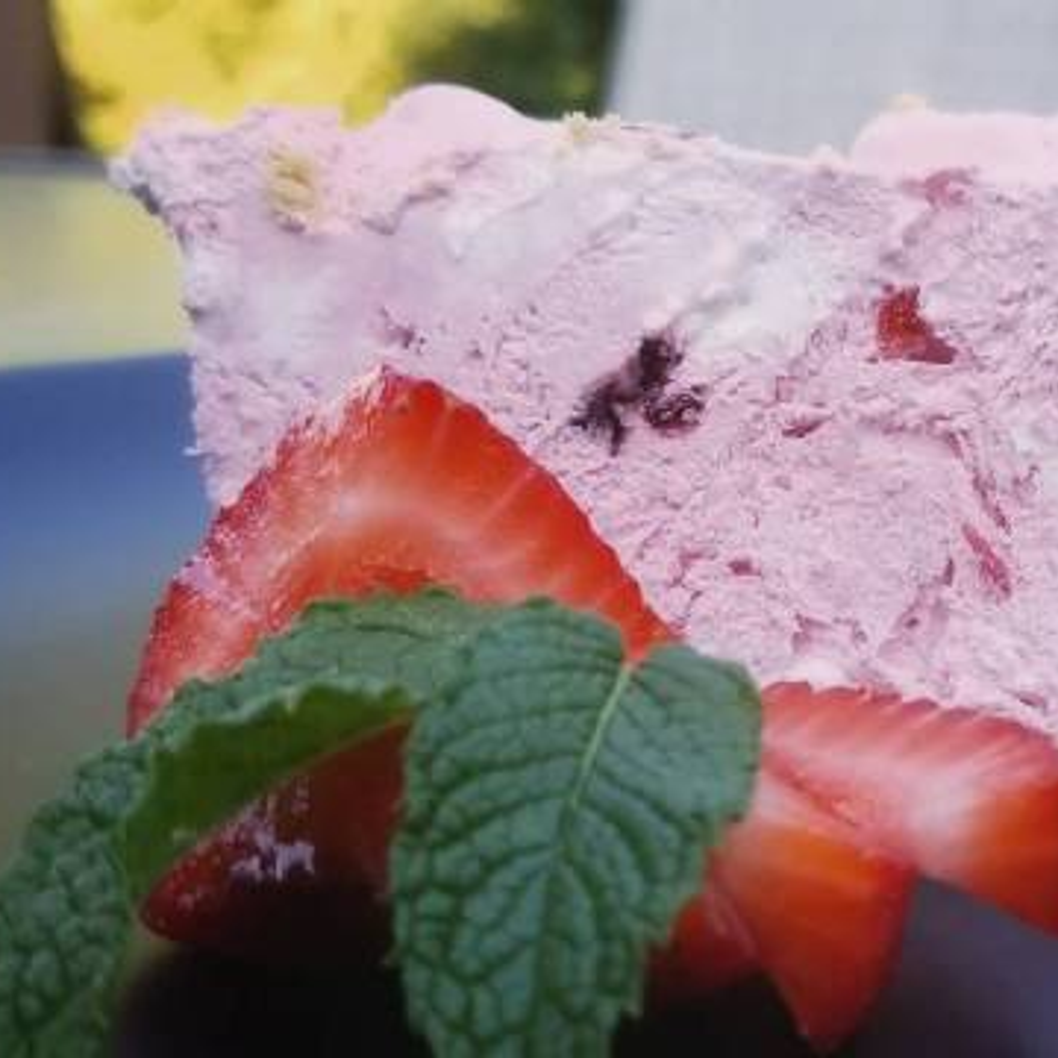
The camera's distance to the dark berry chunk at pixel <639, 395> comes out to 249 millimeters.
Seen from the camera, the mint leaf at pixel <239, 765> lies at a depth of 192 millimeters.
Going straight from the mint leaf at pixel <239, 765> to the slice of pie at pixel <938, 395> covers 73 millimeters.
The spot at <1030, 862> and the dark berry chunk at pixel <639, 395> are 57 millimeters apart.
